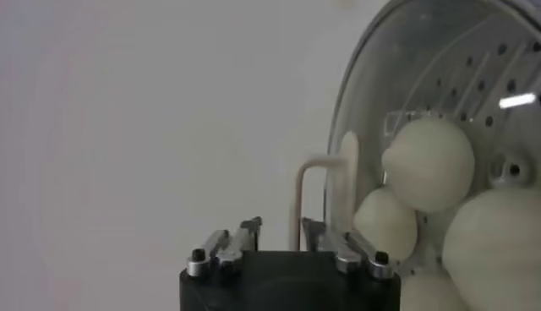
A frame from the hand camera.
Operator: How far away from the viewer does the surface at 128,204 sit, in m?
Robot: 0.509 m
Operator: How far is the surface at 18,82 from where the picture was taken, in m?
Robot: 0.503 m
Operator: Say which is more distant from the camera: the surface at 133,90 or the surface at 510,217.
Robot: the surface at 133,90
